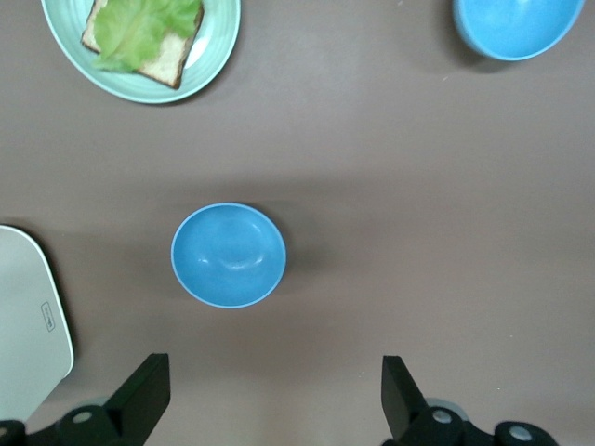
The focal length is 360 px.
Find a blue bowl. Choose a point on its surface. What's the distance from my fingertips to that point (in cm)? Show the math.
Where the fingertips would meet: pixel (277, 363), depth ≈ 16.4 cm
Blue bowl: pixel (228, 248), depth ≈ 46.8 cm
Ahead = object depth - fingertip depth = 46.8 - 16.4 = 30.4 cm
Right of the fingertips ≈ -8.3 cm
Down from the fingertips ≈ -3.4 cm
Distance = √(ahead² + right² + down²) = √(30.4² + (-8.3)² + (-3.4)²) = 31.7 cm
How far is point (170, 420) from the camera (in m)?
0.56
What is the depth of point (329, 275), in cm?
50.2
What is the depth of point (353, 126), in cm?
44.6
